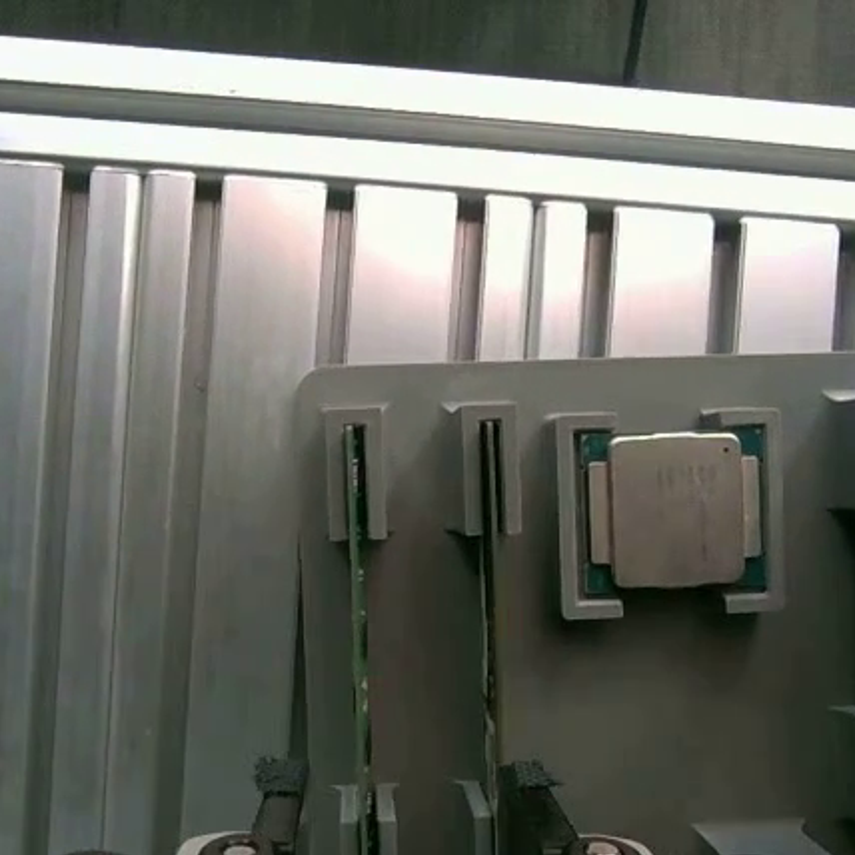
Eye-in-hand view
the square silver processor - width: 3.9 centimetres
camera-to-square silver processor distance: 22.0 centimetres
